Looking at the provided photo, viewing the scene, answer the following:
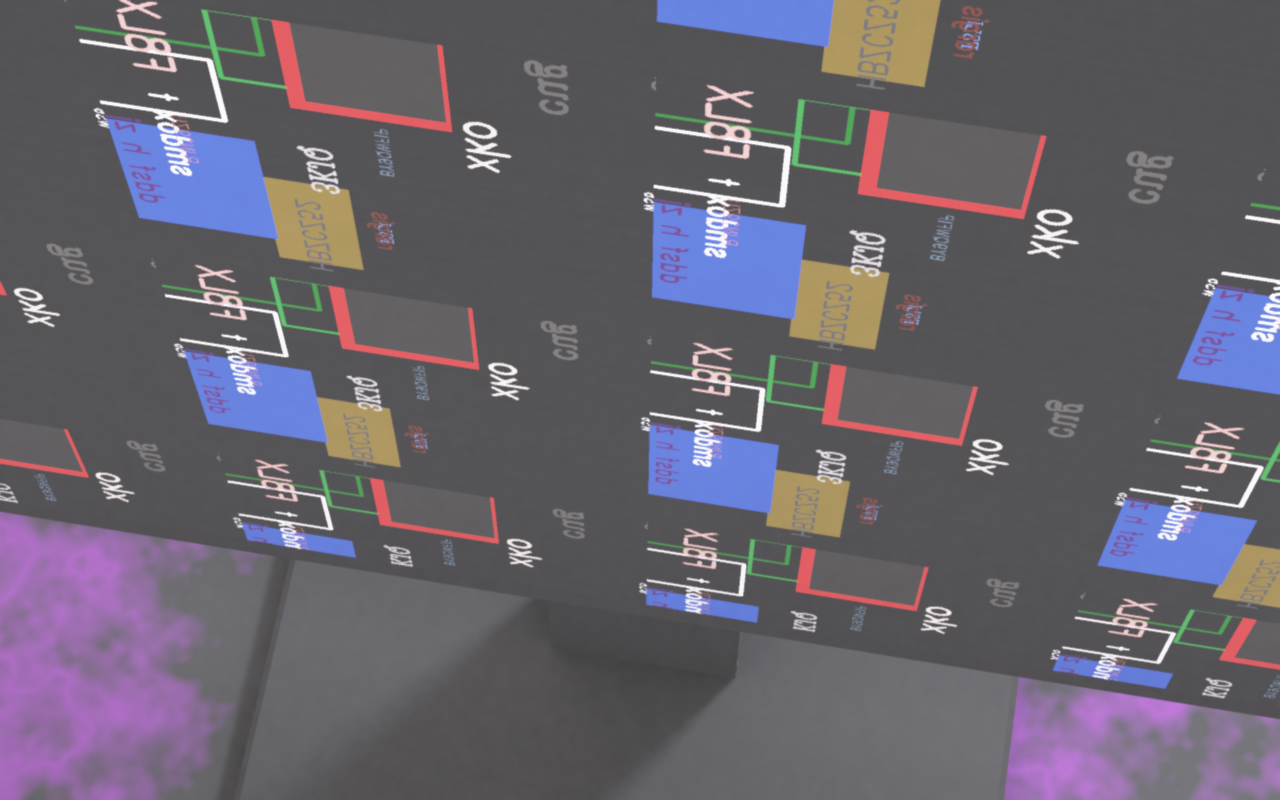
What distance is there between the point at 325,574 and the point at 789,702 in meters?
0.143

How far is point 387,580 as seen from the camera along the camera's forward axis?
2.819ft

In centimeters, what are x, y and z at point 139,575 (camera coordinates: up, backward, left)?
(-5.3, -87.0, 15.1)

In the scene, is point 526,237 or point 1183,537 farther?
point 1183,537

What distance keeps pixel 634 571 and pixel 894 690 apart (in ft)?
0.422

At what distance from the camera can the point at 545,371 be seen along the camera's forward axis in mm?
643

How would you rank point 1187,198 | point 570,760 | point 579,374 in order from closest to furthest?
1. point 1187,198
2. point 579,374
3. point 570,760

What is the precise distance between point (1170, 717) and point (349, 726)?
0.796 ft

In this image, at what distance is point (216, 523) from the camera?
771 millimetres

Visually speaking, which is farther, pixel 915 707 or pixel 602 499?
pixel 915 707

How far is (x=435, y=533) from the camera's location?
2.460ft

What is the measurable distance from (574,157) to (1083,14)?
115mm

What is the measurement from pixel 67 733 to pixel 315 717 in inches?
2.95

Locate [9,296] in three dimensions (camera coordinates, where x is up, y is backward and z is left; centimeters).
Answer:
(2.4, -65.6, 14.4)

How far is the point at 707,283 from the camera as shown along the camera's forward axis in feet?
1.933

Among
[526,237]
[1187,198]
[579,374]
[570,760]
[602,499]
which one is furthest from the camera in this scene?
[570,760]

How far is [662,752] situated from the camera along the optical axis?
33.00 inches

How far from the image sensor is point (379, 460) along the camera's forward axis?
71.0 cm

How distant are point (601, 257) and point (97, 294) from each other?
0.129 m

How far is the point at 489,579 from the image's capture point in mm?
777

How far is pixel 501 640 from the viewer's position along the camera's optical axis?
2.795 ft

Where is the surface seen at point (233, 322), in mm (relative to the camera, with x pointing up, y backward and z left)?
(17, -648, 91)

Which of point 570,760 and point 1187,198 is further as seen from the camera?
point 570,760
